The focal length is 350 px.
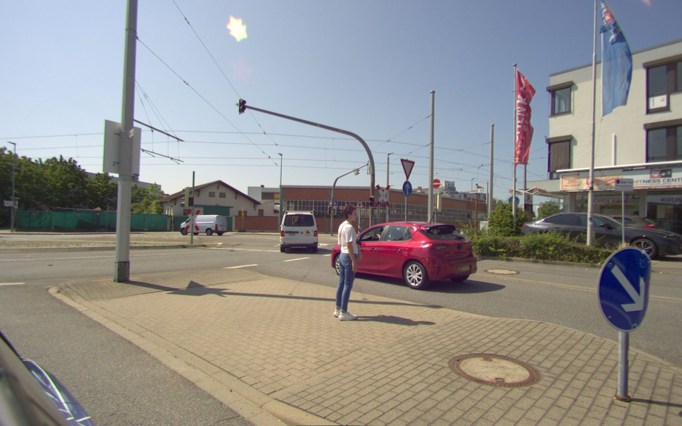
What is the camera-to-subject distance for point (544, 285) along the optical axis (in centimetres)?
818

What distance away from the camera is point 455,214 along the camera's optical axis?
58.7m

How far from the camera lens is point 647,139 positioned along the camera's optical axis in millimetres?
20048

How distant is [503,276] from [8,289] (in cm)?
1221

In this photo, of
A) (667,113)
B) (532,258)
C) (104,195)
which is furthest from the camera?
(104,195)

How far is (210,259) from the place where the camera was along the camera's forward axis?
15.4m

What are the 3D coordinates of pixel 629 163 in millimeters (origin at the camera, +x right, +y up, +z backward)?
(17085, 2728, -20579)

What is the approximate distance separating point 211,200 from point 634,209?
50461 mm

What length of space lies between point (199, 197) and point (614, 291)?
5400cm

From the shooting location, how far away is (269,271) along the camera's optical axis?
39.2 feet

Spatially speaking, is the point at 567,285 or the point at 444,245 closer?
the point at 444,245

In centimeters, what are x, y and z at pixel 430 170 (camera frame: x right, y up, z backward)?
(502, 215, -1874)

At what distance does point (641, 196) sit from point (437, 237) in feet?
65.7

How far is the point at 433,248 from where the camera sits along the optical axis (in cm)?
724

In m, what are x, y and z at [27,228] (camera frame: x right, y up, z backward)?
(-33.01, -1.72, -37.99)

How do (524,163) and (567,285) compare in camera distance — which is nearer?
(567,285)

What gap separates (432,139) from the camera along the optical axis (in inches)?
739

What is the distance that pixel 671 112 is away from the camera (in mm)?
19302

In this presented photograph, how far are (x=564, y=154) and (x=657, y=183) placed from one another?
816 cm

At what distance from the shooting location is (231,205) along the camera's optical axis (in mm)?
57053

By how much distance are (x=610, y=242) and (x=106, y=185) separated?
269 feet

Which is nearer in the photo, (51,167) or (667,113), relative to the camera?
(667,113)

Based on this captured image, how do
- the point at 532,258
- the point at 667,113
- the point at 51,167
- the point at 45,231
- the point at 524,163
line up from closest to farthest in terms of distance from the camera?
the point at 532,258, the point at 524,163, the point at 667,113, the point at 45,231, the point at 51,167
